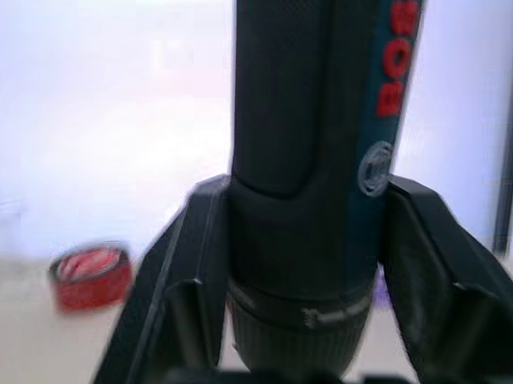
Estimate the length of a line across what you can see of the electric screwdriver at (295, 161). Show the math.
Real size ≈ 3.4 cm
Edges: (232, 159), (390, 166)
Apparent size = √((390 − 232)² + (166 − 159)²) = 158 px
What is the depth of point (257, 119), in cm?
7.1
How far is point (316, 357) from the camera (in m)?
0.083
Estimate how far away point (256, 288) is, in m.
0.083
